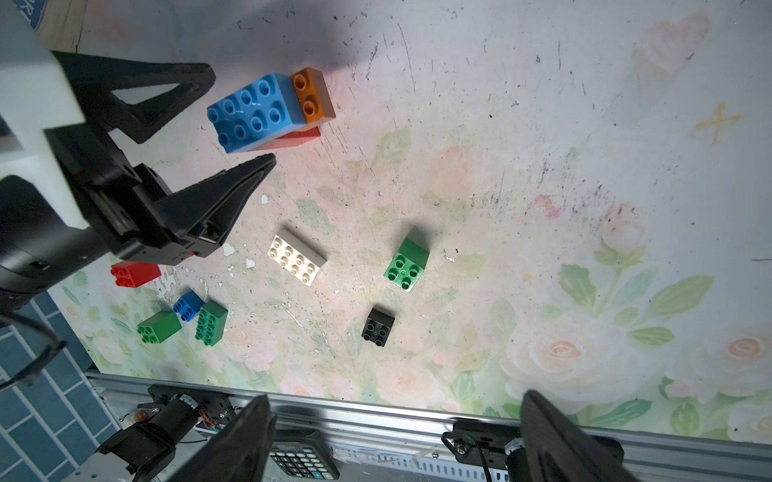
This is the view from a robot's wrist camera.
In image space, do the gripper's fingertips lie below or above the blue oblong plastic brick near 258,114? below
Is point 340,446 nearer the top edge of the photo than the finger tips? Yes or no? no
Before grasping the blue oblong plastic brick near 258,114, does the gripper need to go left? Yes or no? yes
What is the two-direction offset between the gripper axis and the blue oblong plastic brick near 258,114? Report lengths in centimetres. 9.5 centimetres to the left, 8.1 centimetres up
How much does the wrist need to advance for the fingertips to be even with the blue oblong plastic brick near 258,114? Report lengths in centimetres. approx. 14.8 centimetres
